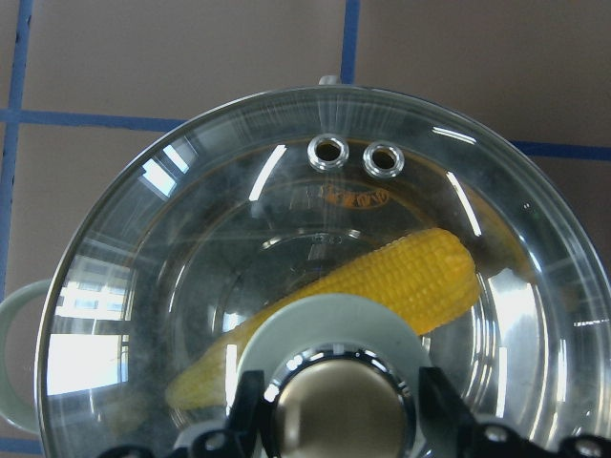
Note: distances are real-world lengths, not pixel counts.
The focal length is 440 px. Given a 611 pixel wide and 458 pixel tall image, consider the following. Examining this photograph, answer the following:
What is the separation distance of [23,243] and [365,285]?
25.4 cm

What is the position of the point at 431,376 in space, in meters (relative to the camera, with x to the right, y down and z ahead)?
(0.040, 0.050, 0.146)

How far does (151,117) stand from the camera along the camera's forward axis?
323 millimetres

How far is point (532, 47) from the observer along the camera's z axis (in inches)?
12.76

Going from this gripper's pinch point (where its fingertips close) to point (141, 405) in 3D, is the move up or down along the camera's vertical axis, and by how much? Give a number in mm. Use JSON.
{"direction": "down", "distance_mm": 27}

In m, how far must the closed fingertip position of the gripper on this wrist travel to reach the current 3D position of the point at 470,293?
0.100

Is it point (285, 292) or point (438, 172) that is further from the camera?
point (285, 292)

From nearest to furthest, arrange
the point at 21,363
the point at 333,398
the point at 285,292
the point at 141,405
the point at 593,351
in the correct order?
the point at 333,398, the point at 593,351, the point at 141,405, the point at 285,292, the point at 21,363

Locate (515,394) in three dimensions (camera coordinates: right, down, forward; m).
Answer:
(0.099, 0.082, 0.213)

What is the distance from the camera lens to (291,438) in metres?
0.124

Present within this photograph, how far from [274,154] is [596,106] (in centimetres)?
25.7

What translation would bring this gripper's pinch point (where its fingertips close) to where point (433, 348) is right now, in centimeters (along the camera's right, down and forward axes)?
(5.7, 0.8, 8.5)

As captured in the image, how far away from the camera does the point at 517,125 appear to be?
0.321 m

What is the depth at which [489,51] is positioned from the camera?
0.324m

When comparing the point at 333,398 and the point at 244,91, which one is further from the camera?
the point at 244,91

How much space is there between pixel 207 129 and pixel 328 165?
0.193 ft

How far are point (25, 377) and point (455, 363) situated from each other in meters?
0.296

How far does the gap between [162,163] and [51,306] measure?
2.99 inches

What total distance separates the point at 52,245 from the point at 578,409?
33.6 centimetres

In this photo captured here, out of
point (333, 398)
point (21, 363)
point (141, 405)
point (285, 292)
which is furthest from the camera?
point (21, 363)

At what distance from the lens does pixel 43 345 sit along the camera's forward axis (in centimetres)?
18.1

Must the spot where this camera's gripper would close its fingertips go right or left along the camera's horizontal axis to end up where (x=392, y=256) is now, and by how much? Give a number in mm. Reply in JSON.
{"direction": "right", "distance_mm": 32}

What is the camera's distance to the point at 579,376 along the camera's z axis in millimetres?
194

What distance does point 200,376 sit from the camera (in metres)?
0.231

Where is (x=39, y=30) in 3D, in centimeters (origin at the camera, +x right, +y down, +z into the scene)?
(-20.2, -14.6, 32.6)

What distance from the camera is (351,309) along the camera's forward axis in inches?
5.82

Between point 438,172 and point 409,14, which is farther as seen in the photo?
point 409,14
